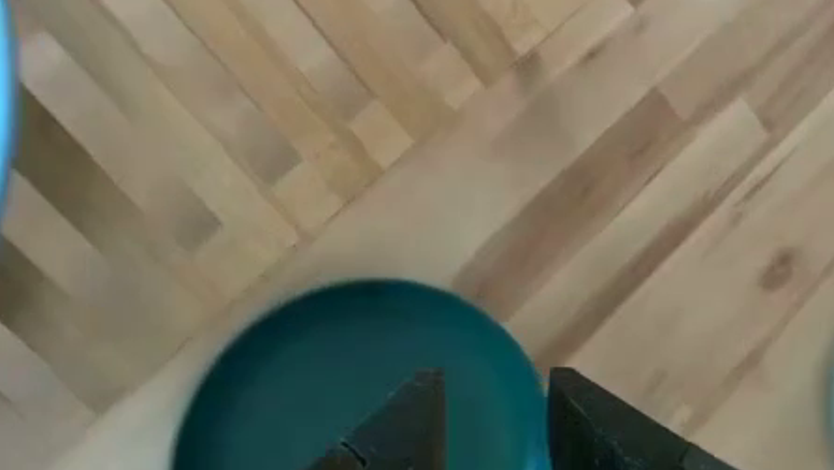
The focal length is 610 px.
the round dark teal matte plate at (305,375) fingertip range: 226 millimetres
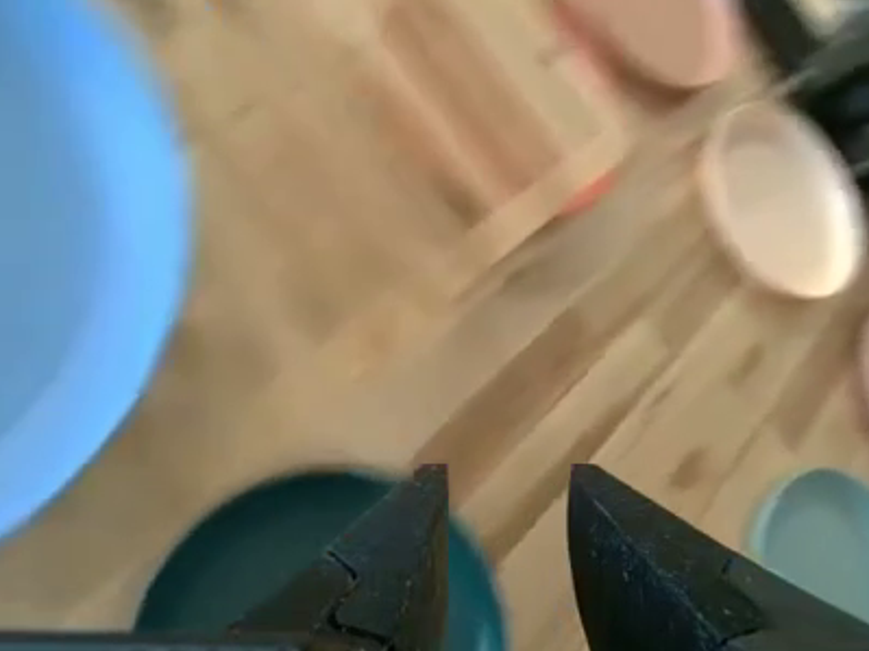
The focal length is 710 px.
the round dark teal matte plate at (262,538) fingertip range: 285 millimetres
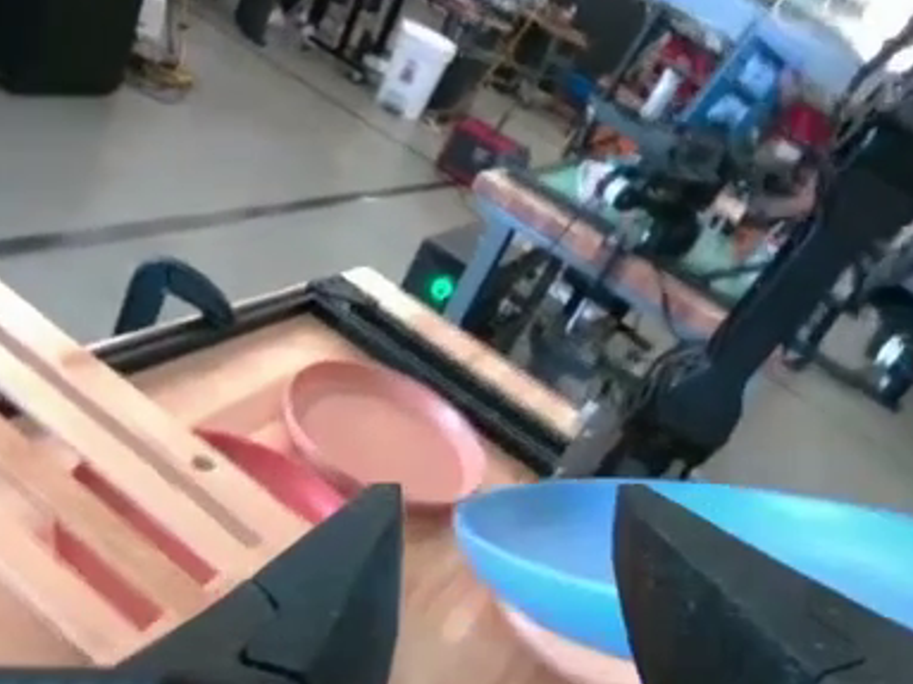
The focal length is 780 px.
the blue plate at (897,561) fingertip range: 264 millimetres
